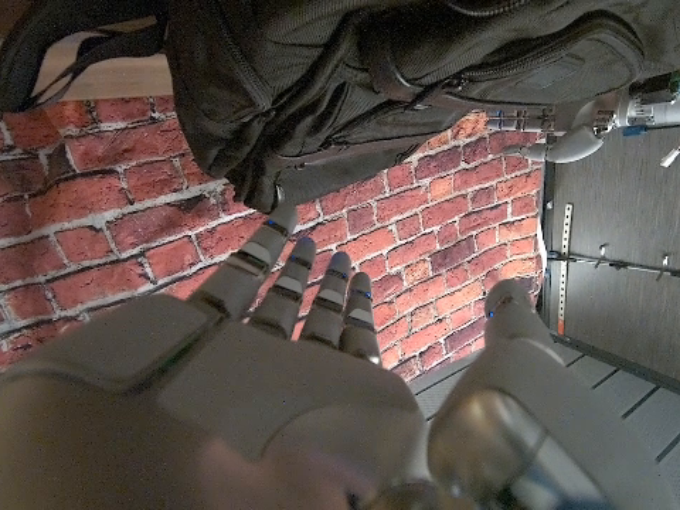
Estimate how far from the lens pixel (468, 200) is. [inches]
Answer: 39.0 in
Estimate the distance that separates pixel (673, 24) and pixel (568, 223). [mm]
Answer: 2260 mm
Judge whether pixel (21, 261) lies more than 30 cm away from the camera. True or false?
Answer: true
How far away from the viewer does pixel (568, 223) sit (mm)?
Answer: 2025 mm
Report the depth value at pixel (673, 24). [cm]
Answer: 19.6 cm
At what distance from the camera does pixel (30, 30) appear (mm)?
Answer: 286 mm
